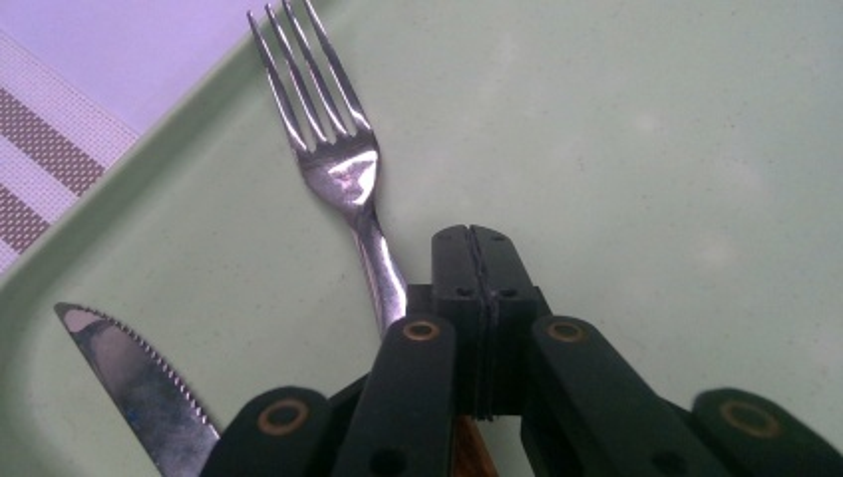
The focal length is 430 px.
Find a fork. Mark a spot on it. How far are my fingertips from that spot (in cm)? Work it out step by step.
Where the fingertips would meet: pixel (458, 267), depth ~ 11.4 cm
Fork: pixel (333, 142), depth ~ 13.0 cm
Ahead = object depth - fingertip depth = 13.0 - 11.4 = 1.6 cm
Right of the fingertips ~ -3.7 cm
Down from the fingertips ~ -3.7 cm
Total distance = sqrt(ahead**2 + right**2 + down**2) = sqrt(1.6**2 + (-3.7)**2 + (-3.7)**2) = 5.5 cm
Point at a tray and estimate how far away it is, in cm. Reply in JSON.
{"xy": [615, 132], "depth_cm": 13.0}
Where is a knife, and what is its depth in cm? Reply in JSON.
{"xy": [171, 424], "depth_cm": 10.9}
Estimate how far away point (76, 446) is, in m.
0.108
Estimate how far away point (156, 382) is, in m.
0.112
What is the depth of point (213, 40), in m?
0.148
